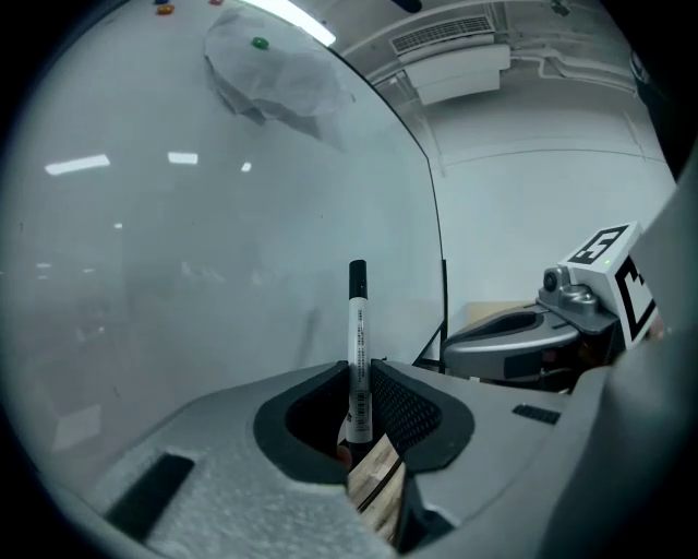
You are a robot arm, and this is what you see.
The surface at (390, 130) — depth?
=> Approximately 16.1 in
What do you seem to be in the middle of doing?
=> Handling a marker near a whiteboard.
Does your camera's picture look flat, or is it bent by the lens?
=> It's strongly bent by a fisheye lens, with dark corners around a rounded view.
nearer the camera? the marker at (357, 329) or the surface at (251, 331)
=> The marker at (357, 329)
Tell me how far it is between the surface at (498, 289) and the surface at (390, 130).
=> Approximately 60.7 in
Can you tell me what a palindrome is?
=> A palindrome is a word or phrase that reads the same forwards and backwards, like "level".
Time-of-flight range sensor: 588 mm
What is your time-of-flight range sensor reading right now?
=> My time-of-flight range sensor reads 588 mm.
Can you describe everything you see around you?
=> I'm facing a large glossy whiteboard, with a black-capped marker held upright between my gripper's jaws. To the right is another gray gripper-like device with black-and-white square tags on it. Above it are a white wall and a ceiling with pipes and a vent.
